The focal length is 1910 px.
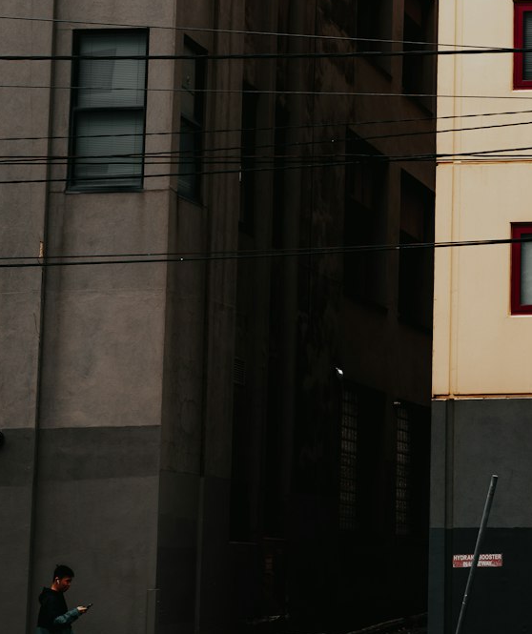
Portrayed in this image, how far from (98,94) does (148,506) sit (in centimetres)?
529

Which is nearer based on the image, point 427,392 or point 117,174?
point 117,174

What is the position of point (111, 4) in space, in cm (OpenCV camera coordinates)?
(-197, -399, 2435)

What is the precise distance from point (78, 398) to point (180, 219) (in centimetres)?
262

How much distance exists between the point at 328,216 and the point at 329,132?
1.41m

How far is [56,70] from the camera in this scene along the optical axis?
956 inches

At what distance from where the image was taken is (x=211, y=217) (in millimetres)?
25216

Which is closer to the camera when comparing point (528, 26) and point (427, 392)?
point (528, 26)

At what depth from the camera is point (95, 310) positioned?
78.0 feet

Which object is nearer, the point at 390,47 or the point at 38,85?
the point at 38,85

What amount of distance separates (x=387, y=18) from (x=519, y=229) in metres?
12.5

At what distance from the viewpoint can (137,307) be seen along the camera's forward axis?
77.6 ft

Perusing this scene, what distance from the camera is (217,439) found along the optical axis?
83.1ft

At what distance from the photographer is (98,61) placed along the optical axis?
2441 centimetres

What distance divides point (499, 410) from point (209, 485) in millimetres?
4029

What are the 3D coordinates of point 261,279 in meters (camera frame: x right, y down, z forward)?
(-0.06, -0.54, 27.90)

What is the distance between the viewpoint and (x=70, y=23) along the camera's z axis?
2436cm

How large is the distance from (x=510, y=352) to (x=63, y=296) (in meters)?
5.61

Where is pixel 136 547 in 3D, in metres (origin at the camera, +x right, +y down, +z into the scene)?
(-1.57, 2.80, 23.27)

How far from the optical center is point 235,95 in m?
26.1

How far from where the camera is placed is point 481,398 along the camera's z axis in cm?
2357
